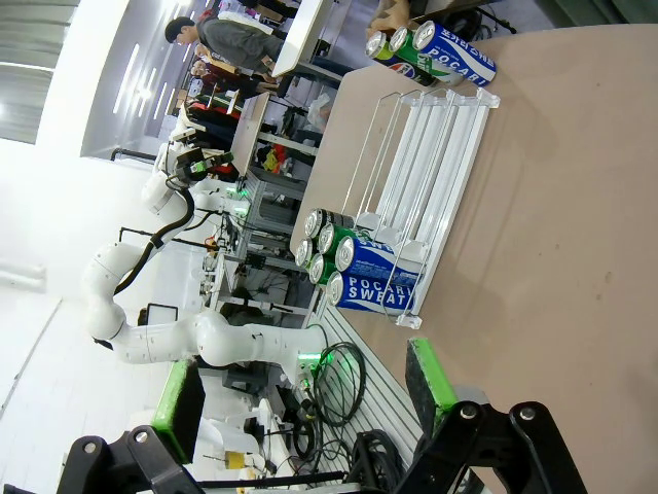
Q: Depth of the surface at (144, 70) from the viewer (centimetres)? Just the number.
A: 455.0
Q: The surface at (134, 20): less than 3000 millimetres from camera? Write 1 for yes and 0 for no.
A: 0
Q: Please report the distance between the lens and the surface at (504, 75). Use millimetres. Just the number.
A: 485
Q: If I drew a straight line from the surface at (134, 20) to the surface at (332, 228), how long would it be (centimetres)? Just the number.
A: 513.2
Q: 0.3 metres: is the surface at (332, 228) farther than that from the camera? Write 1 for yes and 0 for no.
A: 1
